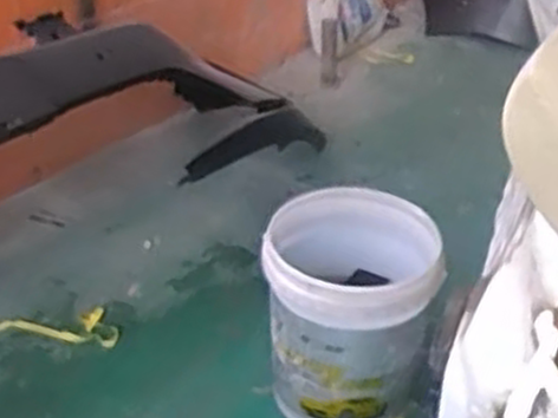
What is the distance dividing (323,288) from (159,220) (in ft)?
2.49

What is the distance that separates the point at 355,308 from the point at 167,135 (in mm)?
1056

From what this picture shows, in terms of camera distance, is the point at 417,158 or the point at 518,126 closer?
the point at 518,126

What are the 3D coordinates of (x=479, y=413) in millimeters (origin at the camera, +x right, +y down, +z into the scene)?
(140, 143, 632)

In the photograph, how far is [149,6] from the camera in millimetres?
2122

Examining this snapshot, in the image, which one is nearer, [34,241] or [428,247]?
[428,247]

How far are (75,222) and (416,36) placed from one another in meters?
1.37

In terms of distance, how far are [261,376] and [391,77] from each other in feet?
4.08

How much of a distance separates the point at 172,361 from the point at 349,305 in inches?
18.37

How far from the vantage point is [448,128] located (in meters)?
2.37

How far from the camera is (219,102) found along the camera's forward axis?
2.34 metres

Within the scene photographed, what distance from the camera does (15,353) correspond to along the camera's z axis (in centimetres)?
169.2

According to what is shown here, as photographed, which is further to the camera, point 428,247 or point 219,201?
point 219,201

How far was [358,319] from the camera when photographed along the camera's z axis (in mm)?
1378

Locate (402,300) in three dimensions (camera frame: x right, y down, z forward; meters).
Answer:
(0.188, 0.139, 1.373)

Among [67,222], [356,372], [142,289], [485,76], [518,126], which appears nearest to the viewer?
[518,126]

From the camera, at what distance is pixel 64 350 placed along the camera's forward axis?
5.577ft

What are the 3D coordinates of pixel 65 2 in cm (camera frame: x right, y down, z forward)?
(-47.1, -45.5, 196.9)

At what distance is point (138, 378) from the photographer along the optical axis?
64.45 inches

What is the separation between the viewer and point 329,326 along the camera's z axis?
55.06 inches

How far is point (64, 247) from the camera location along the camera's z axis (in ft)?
6.41

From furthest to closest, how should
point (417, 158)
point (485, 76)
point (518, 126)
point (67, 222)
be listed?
point (485, 76), point (417, 158), point (67, 222), point (518, 126)

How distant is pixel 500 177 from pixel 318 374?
949 millimetres
